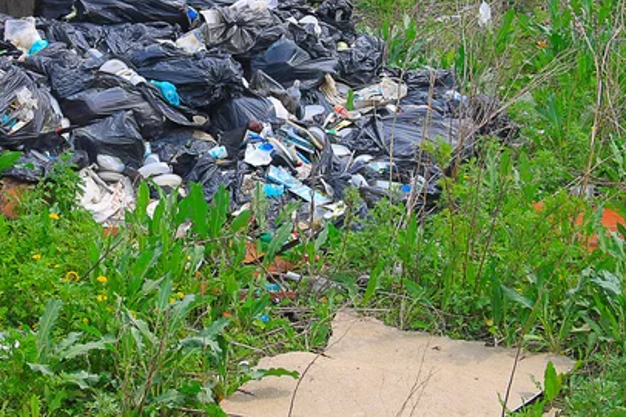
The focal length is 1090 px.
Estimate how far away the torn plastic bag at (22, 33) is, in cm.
566.8
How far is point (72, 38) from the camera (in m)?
5.805
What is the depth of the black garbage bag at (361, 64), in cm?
619.5
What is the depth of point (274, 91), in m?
5.688
